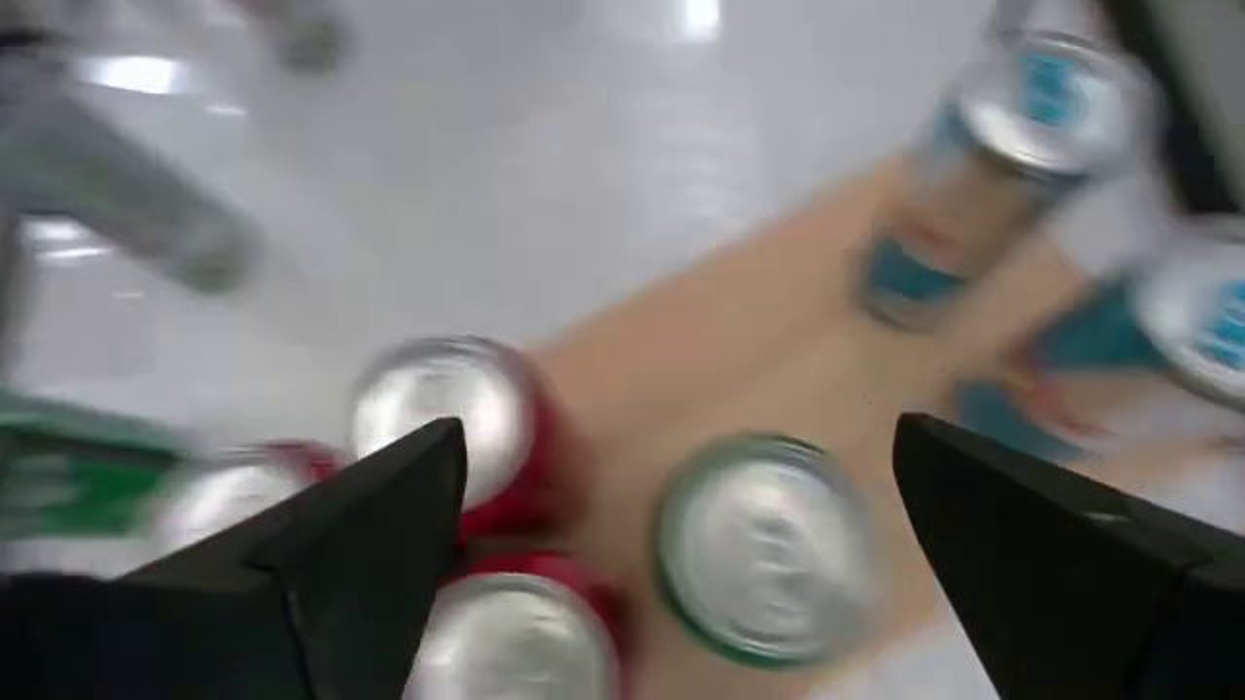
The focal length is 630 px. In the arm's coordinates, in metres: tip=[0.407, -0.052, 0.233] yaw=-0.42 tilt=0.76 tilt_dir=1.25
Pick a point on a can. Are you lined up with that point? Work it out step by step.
Can: at (763, 547)
Where the gripper would land, going straight down: (684, 516)
Offset right in the image ~ 0.022 m
Offset up in the image ~ -0.009 m
Image right, in the arm's axes = (cos(yaw), sin(yaw)) = (cos(-0.42), sin(-0.42)) = (0.913, -0.408)
Image up, in the arm's axes = (-sin(yaw), cos(yaw)) = (0.408, 0.913)
Move = offset right * image right + offset up * image up = 0.022 * (0.913, -0.408) + (-0.009) * (0.408, 0.913) = (0.016, -0.017) m
Goal = tip + move = (0.407, -0.052) + (0.016, -0.017) = (0.423, -0.069) m
Distance to move = sqrt(0.016**2 + (-0.017)**2) = 0.023 m
Lined up (within 0.02 m)? 0.023 >= 0.02, so no
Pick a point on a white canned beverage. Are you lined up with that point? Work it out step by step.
White canned beverage: at (1125, 376)
Where the gripper would land, going straight down: (684, 516)
Offset right in the image ~ 0.131 m
Offset up in the image ~ 0.039 m
Image right, in the arm's axes = (cos(yaw), sin(yaw)) = (cos(-0.42), sin(-0.42)) = (0.913, -0.408)
Image up, in the arm's axes = (-sin(yaw), cos(yaw)) = (0.408, 0.913)
Move = offset right * image right + offset up * image up = 0.131 * (0.913, -0.408) + 0.039 * (0.408, 0.913) = (0.136, -0.018) m
Goal = tip + move = (0.407, -0.052) + (0.136, -0.018) = (0.543, -0.070) m
Distance to move = sqrt(0.136**2 + (-0.018)**2) = 0.137 m
Lined up (within 0.02 m)? 0.137 >= 0.02, so no
